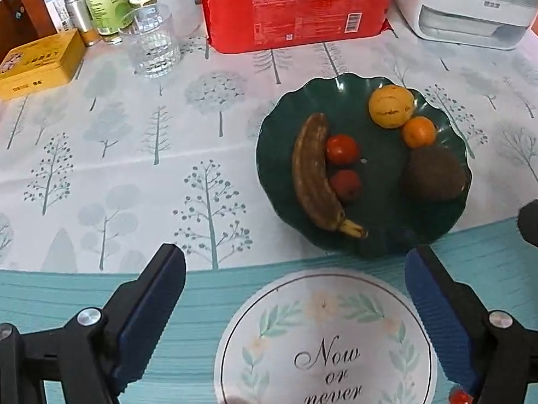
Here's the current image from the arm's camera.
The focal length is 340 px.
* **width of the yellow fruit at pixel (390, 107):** 55 mm
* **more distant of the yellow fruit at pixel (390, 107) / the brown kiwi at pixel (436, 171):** The yellow fruit
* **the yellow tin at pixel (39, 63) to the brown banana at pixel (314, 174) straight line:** 484 mm
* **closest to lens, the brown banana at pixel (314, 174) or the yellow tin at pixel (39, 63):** The brown banana
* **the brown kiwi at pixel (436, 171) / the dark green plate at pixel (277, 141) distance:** 170 mm
